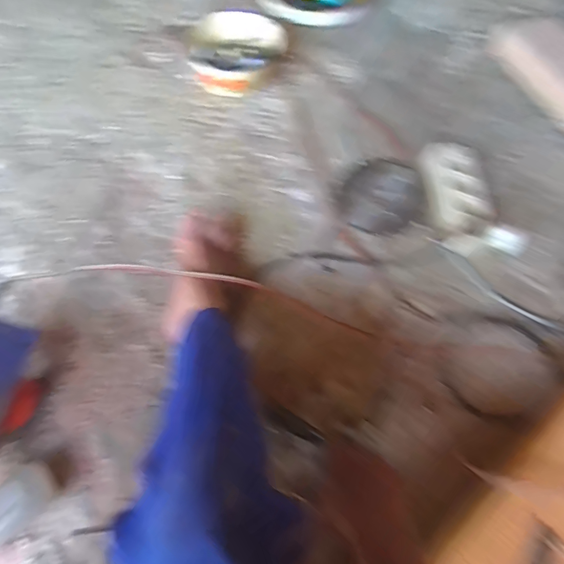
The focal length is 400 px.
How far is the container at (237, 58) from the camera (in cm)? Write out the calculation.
Opposite edges: (188, 47), (287, 47)
Real size ≈ 21.4 cm
Apparent size = 287 − 188 = 99 px
Depth = focal length × real size / apparent size = 400 × 21.4 / 99 = 86.5 cm
